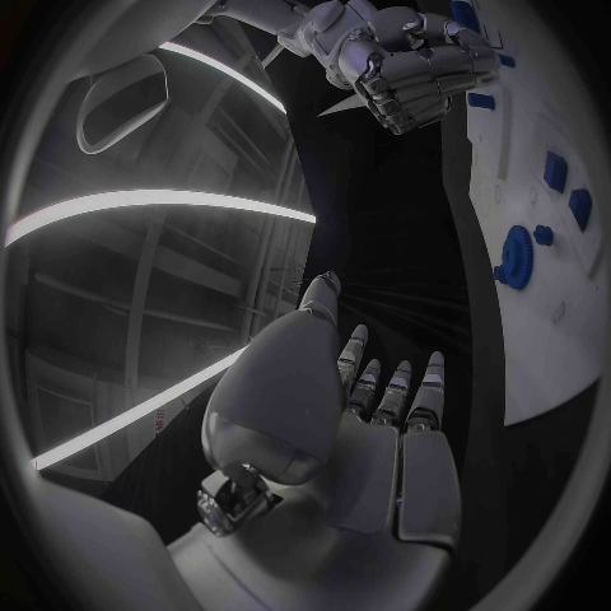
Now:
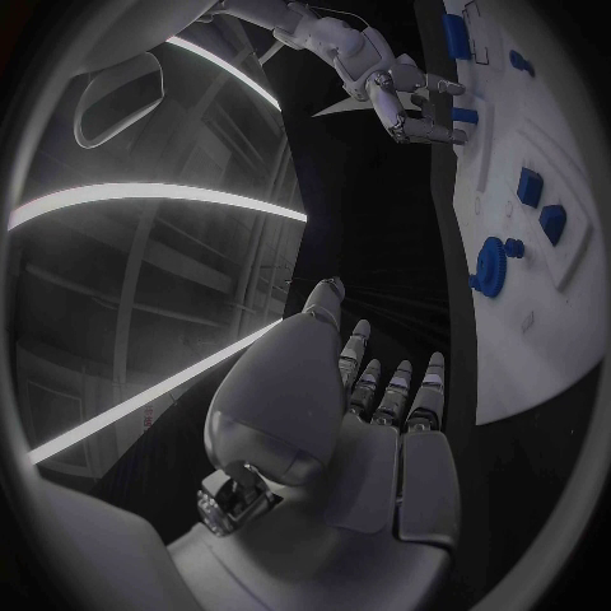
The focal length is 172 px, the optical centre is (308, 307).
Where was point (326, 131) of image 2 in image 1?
[332, 130]
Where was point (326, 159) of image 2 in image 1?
[333, 158]
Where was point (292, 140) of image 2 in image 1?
[298, 141]
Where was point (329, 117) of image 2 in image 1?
[332, 116]
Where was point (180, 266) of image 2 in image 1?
[189, 271]
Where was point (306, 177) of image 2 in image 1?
[313, 177]
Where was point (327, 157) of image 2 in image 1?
[334, 156]
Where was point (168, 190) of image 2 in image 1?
[176, 196]
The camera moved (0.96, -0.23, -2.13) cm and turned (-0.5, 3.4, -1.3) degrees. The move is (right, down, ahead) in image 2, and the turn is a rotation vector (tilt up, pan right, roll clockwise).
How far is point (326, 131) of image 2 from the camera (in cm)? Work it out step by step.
Match in image 1: (332, 130)
Lens distortion: too large to triangulate
Depth by eye ~ 119.3 cm
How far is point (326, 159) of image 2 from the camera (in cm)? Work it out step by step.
Match in image 1: (333, 158)
Lens distortion: too large to triangulate
Depth by eye ~ 135.5 cm
